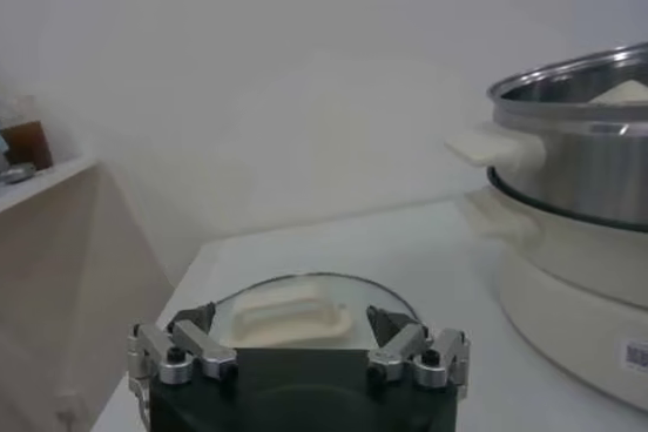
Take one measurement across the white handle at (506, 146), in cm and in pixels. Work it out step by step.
True size ≈ 7.5 cm
Endpoints: (446, 140), (544, 151)
Size in the image = √((544 − 446)² + (151 − 140)²) = 99 px
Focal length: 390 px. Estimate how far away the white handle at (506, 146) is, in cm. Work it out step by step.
Depth = focal length × true size / size in the image = 390 × 7.5 / 99 = 29.5 cm
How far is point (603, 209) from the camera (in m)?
0.233
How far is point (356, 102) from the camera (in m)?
0.624
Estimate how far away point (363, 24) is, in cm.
57.9
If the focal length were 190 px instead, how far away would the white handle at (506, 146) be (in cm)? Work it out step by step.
Depth = focal length × true size / size in the image = 190 × 7.5 / 99 = 14.4 cm
